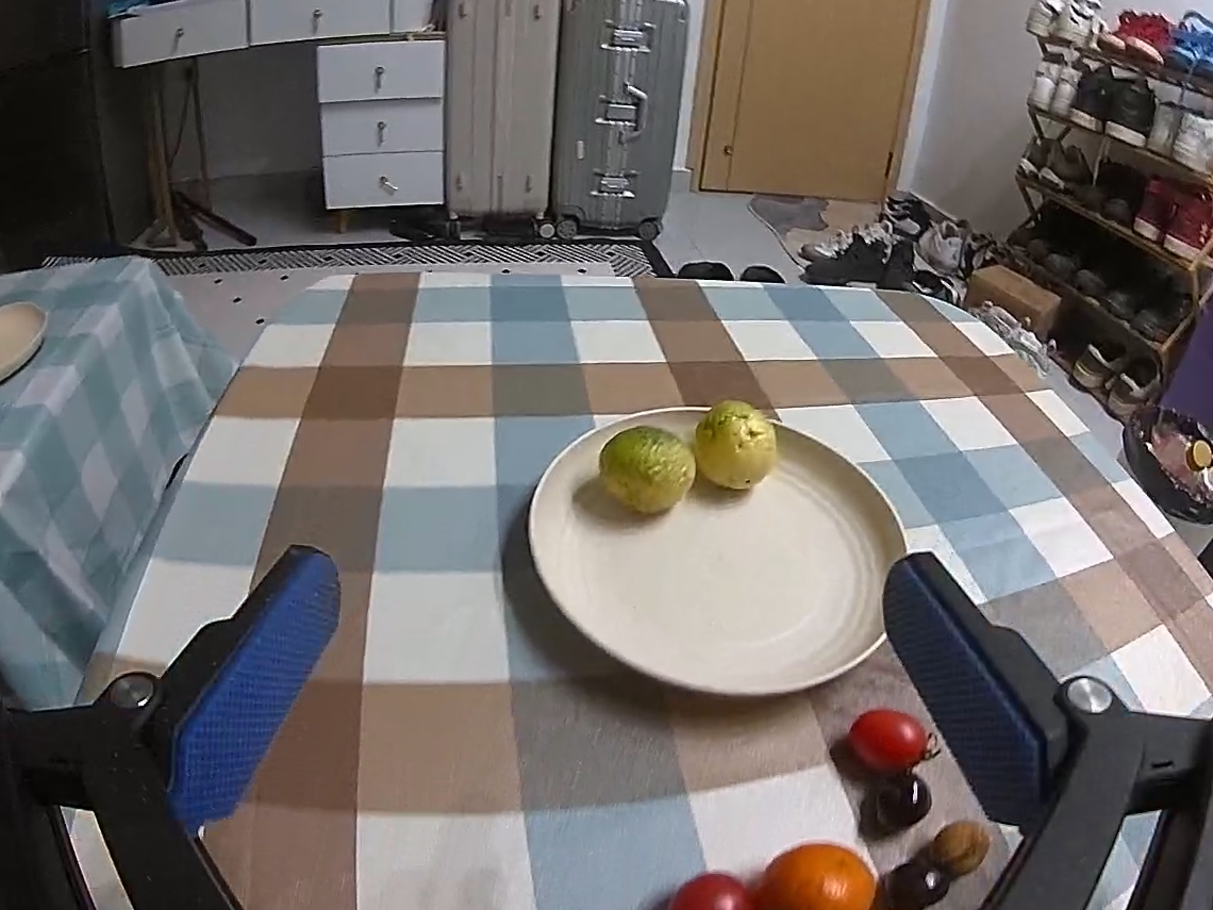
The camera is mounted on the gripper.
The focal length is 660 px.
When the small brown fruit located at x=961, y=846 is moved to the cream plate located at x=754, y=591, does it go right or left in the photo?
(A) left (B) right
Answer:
A
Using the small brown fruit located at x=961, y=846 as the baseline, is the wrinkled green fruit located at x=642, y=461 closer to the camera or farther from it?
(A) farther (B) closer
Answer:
A
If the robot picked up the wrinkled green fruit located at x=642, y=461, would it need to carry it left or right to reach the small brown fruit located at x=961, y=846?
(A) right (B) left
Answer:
A
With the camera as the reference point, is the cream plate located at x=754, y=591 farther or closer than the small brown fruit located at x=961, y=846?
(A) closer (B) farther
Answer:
B
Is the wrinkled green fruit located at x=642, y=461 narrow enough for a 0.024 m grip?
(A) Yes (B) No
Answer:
B
